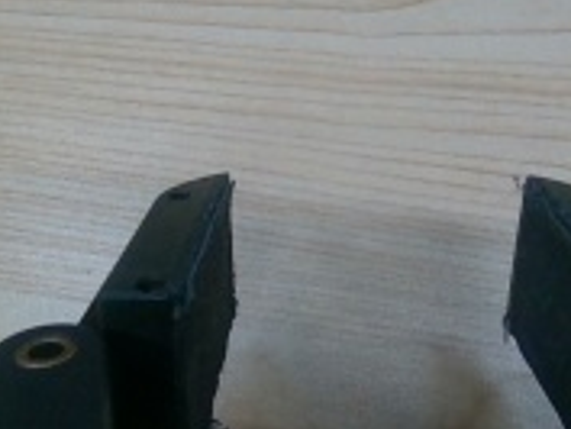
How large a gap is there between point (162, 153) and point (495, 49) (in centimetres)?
7.7

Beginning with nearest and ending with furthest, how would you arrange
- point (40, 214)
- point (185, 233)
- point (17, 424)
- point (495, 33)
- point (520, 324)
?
point (17, 424) → point (185, 233) → point (520, 324) → point (40, 214) → point (495, 33)

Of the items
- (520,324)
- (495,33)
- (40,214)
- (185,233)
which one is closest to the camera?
(185,233)

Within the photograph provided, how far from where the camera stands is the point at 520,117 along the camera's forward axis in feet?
0.48

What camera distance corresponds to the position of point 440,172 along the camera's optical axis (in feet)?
0.46

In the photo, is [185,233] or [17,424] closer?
[17,424]

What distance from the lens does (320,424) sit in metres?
0.11

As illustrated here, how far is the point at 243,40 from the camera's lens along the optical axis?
6.28 inches

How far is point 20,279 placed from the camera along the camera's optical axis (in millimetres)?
130

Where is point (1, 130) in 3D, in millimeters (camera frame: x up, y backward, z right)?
(18, -149, -60)

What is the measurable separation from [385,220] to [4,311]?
7.1 cm

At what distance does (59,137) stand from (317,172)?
5.5 cm

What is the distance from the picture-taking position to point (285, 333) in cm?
12.3

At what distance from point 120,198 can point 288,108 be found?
0.04 meters

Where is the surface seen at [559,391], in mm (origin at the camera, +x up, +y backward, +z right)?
(-22, -86, 34)

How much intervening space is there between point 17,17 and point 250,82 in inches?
2.36

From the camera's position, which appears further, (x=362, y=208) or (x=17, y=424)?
(x=362, y=208)

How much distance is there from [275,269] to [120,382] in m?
0.06

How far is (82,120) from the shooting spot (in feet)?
0.49

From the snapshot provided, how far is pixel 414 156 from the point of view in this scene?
0.463ft

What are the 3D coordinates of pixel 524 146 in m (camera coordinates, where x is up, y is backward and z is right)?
(0.014, -0.141, 0.049)

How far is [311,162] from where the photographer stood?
141mm

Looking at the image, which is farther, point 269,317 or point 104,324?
point 269,317
